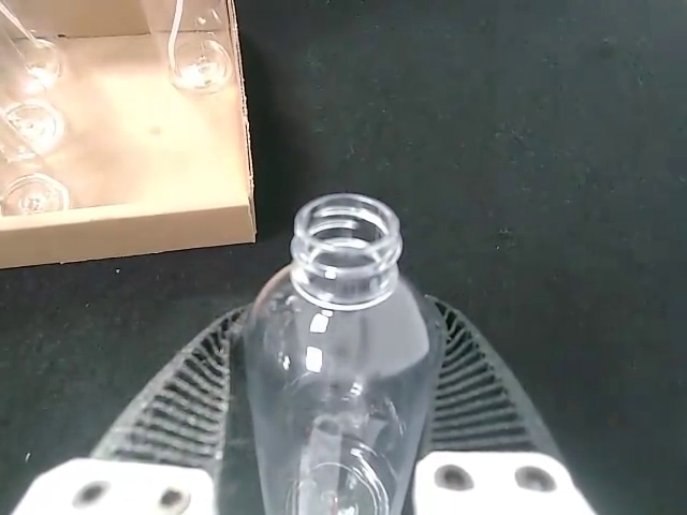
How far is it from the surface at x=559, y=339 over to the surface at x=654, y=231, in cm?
9.0cm

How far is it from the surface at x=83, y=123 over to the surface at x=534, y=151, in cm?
26.5cm

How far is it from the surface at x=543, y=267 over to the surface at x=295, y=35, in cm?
20.9cm

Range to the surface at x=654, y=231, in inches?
11.0in

